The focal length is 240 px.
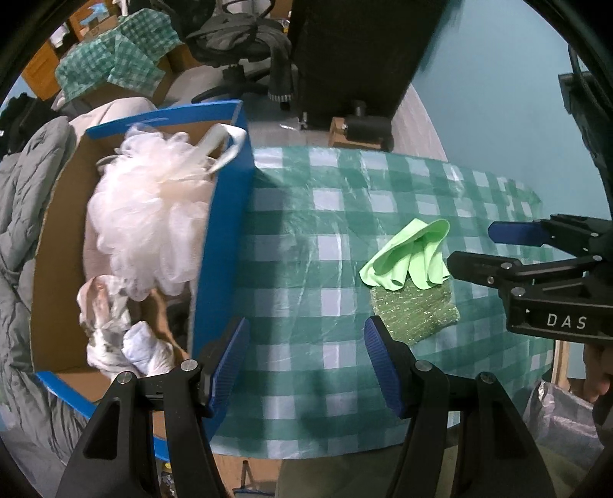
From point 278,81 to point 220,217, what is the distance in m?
1.078

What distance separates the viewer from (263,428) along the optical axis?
20.8 centimetres

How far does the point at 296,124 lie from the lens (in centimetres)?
111.9

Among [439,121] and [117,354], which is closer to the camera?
[117,354]

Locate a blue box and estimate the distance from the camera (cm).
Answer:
[222, 230], 18.0 cm

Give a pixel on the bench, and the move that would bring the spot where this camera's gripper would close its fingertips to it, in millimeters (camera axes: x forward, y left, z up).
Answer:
(345,215), offset (137, -47, 85)

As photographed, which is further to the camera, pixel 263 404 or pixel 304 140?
pixel 304 140

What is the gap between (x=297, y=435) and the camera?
0.682 feet

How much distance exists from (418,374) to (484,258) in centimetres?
8.2

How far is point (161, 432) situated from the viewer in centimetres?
14.0

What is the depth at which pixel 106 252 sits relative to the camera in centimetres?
15.9

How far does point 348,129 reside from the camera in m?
0.939

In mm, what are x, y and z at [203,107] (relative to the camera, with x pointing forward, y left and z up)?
(170, 94, 138)

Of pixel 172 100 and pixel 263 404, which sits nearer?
pixel 263 404

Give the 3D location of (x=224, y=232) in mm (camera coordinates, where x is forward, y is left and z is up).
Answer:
(186, 67, 21)

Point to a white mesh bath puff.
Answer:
(149, 215)

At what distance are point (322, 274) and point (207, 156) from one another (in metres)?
0.163

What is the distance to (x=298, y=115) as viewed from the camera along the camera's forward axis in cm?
113.2

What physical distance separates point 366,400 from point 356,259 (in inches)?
6.33

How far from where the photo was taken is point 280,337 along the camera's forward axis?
0.234m
